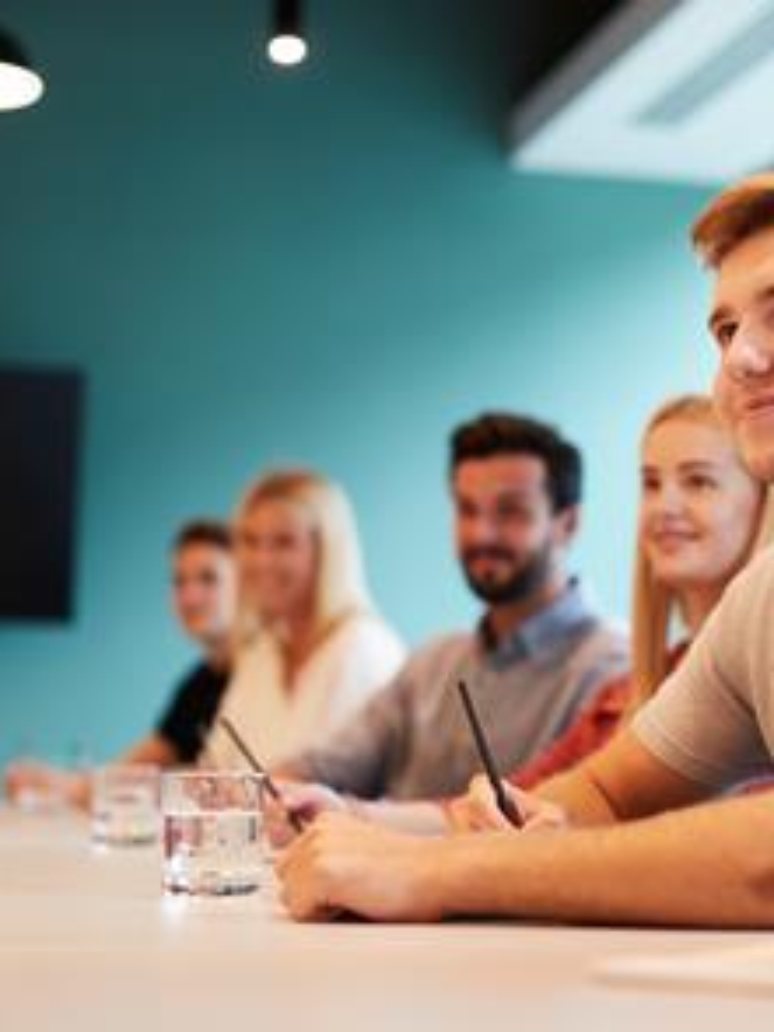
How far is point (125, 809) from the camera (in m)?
3.15
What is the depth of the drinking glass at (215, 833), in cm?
219.9
